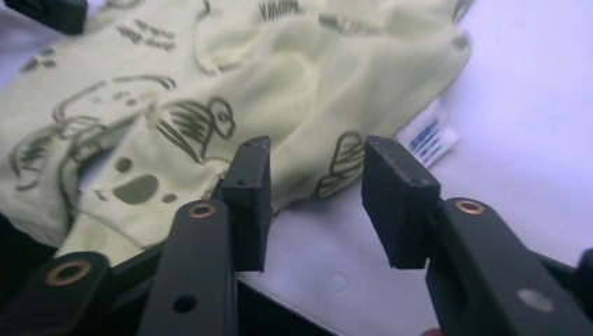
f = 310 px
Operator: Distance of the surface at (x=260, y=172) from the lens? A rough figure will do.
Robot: Approx. 8 centimetres
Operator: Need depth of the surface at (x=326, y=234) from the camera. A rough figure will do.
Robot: Approx. 12 centimetres
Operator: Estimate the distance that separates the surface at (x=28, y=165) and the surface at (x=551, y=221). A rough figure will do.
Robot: Approx. 24 centimetres
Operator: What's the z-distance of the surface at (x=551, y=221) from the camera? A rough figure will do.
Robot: Approx. 11 centimetres
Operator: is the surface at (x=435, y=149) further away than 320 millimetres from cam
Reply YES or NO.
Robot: NO
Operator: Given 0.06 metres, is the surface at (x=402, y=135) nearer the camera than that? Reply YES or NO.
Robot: NO
